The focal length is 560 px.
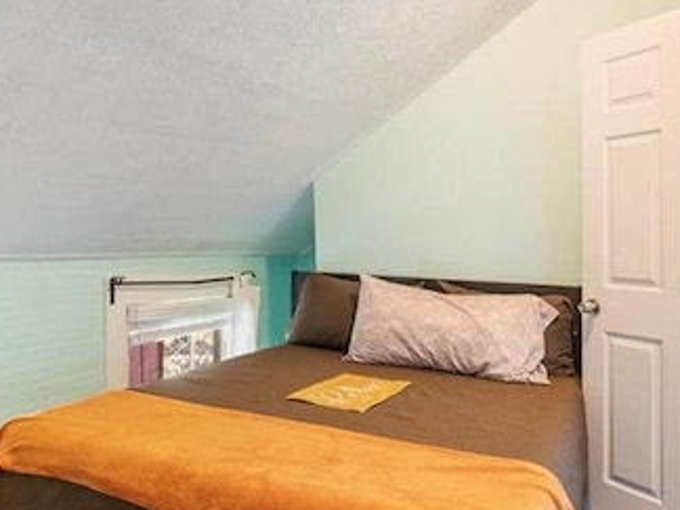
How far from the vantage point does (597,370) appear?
2.23 meters

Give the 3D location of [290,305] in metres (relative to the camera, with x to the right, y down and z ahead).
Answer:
(-0.37, 0.35, 3.94)

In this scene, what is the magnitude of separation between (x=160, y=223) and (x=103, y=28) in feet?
4.13

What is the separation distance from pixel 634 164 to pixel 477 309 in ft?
2.47

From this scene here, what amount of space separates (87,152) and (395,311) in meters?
1.38

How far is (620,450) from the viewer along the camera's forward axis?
7.11 ft

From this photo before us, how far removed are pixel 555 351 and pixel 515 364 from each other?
260 millimetres

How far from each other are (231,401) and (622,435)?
142 cm

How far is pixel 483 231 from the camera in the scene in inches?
109

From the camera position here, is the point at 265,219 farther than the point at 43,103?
Yes

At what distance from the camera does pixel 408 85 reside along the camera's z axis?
8.99 ft

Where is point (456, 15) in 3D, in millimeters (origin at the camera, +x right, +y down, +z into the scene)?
(466, -1000, 2427)

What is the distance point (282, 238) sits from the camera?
3.69 meters

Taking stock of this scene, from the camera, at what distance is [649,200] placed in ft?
6.86

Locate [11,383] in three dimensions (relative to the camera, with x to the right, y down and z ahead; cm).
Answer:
(-142, 55, 225)

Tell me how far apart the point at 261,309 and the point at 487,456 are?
101 inches

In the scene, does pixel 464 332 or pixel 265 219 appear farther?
pixel 265 219

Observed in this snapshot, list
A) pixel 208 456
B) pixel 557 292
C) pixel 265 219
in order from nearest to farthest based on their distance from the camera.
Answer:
pixel 208 456
pixel 557 292
pixel 265 219

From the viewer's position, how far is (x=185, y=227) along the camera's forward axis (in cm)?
285

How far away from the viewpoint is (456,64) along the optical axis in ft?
9.13

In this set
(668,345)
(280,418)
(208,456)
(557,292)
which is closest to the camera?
(208,456)

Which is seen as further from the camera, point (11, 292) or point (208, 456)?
point (11, 292)

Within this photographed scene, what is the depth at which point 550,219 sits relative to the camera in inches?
103
